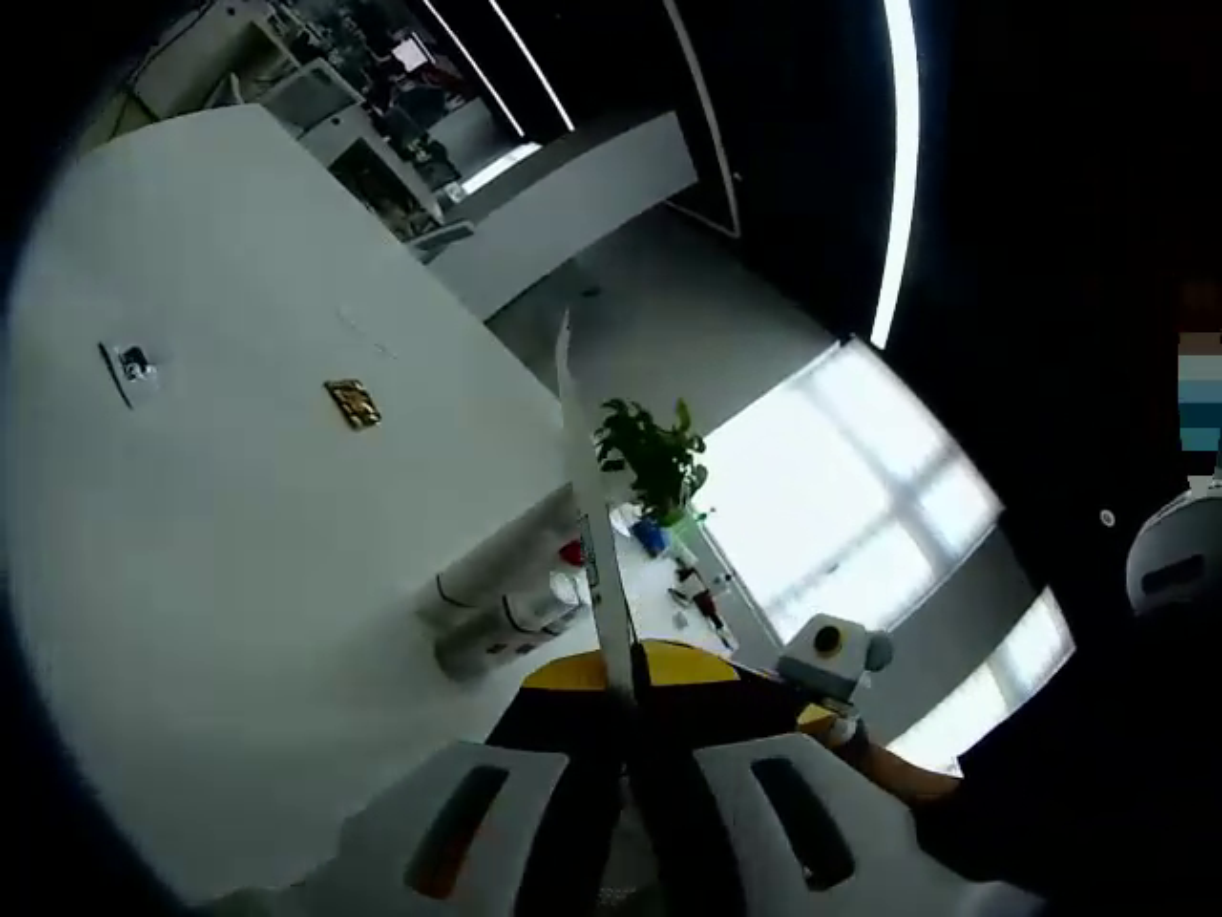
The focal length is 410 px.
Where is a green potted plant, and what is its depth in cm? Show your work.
Location: (659, 453)
Edges: (652, 415), (652, 518)
Span in pixels = 518 - 415 = 103 px
Physical span: about 30.4 cm
Distance from the camera = focal length * physical span / span in pixels = 410 * 30.4 / 103 = 121.0 cm
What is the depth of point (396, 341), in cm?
53.7
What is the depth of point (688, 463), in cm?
113.6
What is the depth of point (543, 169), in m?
2.398
